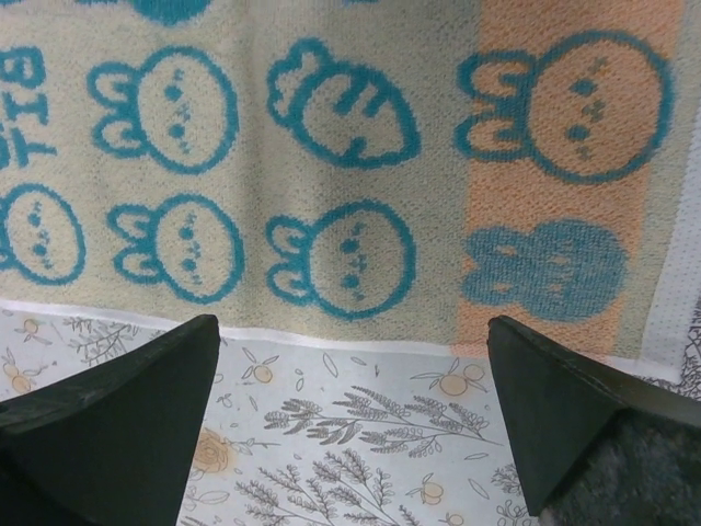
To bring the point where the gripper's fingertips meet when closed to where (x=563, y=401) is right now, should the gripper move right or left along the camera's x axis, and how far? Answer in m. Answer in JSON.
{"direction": "right", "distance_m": 0.043}

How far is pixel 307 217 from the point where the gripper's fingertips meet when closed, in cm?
6.4

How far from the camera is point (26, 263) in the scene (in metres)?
0.239

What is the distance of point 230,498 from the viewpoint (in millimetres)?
260

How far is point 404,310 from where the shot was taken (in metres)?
0.201

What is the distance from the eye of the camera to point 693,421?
66 mm

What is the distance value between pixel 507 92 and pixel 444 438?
0.492ft

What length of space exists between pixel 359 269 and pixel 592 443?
126 mm

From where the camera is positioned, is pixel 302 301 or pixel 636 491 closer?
pixel 636 491

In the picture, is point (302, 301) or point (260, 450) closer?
point (302, 301)

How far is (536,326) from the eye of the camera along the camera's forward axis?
0.191 meters

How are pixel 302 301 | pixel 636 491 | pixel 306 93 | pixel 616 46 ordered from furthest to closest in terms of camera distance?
1. pixel 302 301
2. pixel 306 93
3. pixel 616 46
4. pixel 636 491

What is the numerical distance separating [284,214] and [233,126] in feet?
0.132

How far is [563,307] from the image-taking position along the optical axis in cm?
18.5

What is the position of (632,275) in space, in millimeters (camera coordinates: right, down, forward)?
(106, 5, 175)

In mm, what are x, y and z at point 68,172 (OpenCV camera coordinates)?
(-129, -41, 217)

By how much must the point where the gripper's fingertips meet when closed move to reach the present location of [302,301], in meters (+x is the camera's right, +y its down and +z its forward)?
(-0.022, -0.002, 0.062)

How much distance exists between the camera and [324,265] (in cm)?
20.3

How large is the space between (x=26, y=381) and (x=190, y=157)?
173mm

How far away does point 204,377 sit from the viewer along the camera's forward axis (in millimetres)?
136

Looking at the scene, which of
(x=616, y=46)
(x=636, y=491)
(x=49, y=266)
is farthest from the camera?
(x=49, y=266)

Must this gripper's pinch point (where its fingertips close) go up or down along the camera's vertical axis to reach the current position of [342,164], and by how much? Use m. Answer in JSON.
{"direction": "up", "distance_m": 0.058}

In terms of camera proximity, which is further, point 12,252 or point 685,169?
point 12,252

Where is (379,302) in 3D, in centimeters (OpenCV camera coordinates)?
(1.2, 1.7, 20.3)

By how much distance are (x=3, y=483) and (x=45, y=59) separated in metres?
0.201

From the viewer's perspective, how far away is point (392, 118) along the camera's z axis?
17.7 centimetres

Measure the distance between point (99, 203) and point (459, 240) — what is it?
0.163 metres
